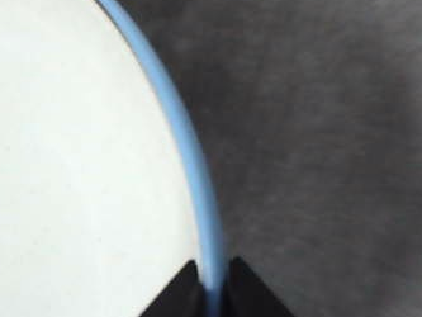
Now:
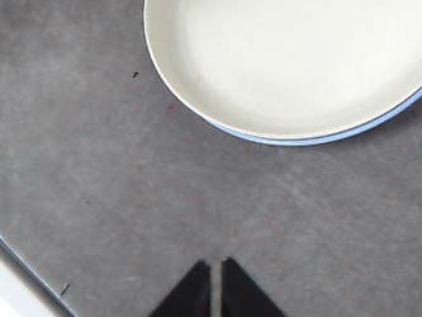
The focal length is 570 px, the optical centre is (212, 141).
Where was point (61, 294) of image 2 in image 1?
out of view
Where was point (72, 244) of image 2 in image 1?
out of view
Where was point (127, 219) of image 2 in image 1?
out of view
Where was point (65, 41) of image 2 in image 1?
out of view
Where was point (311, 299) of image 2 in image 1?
out of view
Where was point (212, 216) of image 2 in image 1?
out of view
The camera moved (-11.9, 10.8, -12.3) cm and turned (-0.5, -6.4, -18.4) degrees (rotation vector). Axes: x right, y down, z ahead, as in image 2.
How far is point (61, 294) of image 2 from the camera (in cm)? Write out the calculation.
Match in image 1: out of view, so can't triangulate
Depth ≈ 37.4 cm
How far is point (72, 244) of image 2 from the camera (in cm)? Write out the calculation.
Match in image 1: out of view, so can't triangulate
Depth ≈ 38.5 cm
